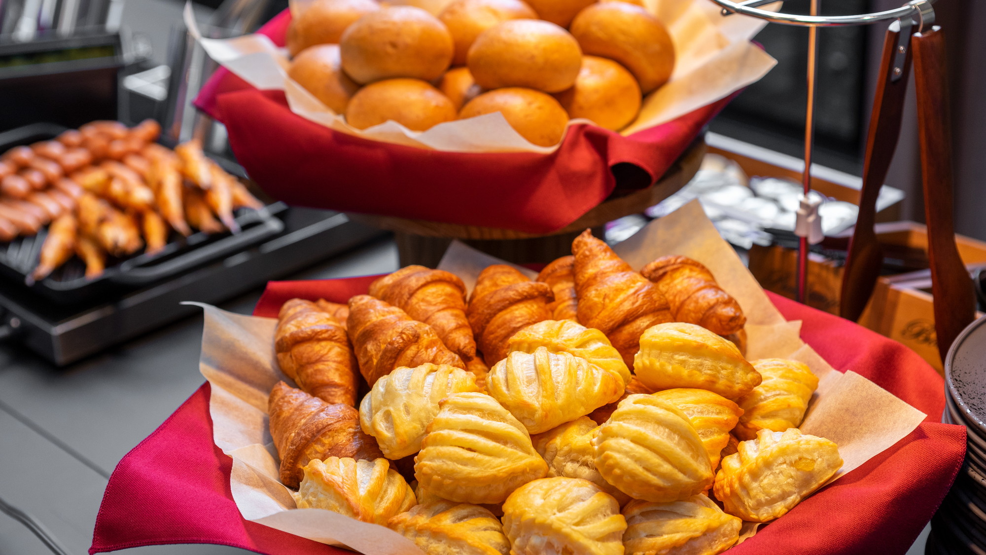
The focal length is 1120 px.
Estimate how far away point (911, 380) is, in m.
0.638
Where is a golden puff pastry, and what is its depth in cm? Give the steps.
Position in the image: (476, 451)
Endpoints: (421, 445), (543, 459)
Span in the image = √((543 - 421)² + (459 - 445)²) = 123 px
True span ≈ 6.2 cm
Depth = focal length × true span / span in the image = 1120 × 6.2 / 123 = 56.5 cm
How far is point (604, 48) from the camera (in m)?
0.832
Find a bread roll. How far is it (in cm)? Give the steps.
Position in the image: (396, 46)
Endpoints: (341, 50), (450, 42)
Span in the image = √((450 - 341)² + (50 - 42)²) = 109 px
True span ≈ 7.8 cm
Depth = focal length × true span / span in the image = 1120 × 7.8 / 109 = 80.1 cm
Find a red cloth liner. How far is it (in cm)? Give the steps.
Position in the image: (432, 173)
Endpoints: (230, 145), (652, 181)
Span in the image = √((652 - 230)² + (181 - 145)²) = 424 px
True span ≈ 28.4 cm
Depth = focal length × true span / span in the image = 1120 × 28.4 / 424 = 75.0 cm
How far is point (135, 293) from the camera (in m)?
0.897
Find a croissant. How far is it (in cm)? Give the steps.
Position in the image: (614, 296)
Endpoints: (576, 237), (639, 347)
Span in the image = √((639 - 576)² + (347 - 237)²) = 127 px
True span ≈ 7.6 cm
Depth = focal length × true span / span in the image = 1120 × 7.6 / 127 = 67.0 cm
